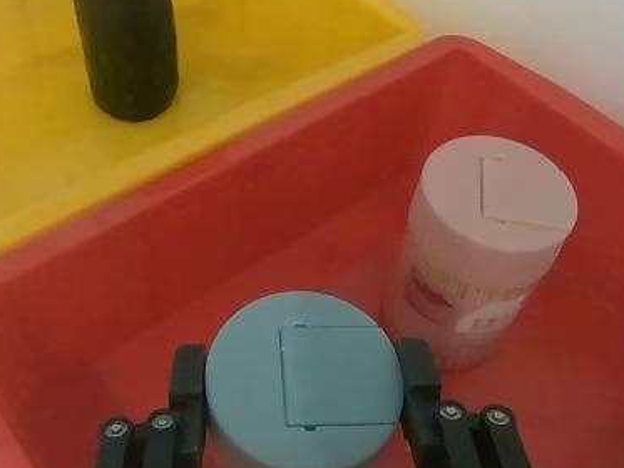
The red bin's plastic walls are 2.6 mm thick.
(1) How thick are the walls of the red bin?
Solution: 2.6 mm
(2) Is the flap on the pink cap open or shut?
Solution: The flap on the pink cap looks shut.
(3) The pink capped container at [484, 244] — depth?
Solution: approximately 19.4cm
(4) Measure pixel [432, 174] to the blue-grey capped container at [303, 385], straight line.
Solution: approximately 8.3cm
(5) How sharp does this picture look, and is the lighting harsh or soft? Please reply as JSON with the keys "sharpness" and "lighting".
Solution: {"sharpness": "slightly soft", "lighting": "soft"}
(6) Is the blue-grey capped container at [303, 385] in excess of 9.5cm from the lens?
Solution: yes
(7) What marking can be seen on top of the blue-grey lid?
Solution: It has the thin, squarish outline of a flap on its top.
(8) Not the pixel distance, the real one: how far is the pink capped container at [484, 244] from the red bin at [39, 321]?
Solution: approximately 14.1cm
